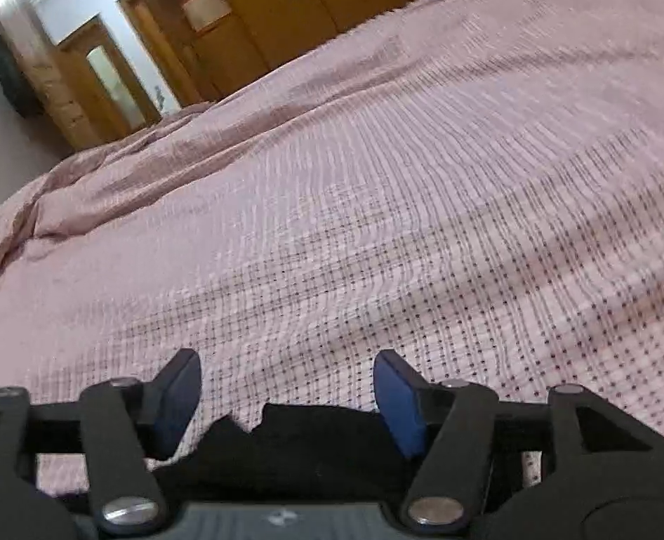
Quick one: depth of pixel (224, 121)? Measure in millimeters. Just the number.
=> 898
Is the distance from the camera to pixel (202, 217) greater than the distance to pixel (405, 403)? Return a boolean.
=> True
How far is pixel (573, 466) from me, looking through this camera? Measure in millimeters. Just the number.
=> 65
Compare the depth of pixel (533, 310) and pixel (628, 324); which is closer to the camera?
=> pixel (628, 324)
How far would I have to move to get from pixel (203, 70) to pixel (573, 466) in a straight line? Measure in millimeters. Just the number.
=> 3207
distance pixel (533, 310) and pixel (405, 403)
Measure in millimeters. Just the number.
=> 171
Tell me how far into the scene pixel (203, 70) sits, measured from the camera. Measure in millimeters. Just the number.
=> 2913
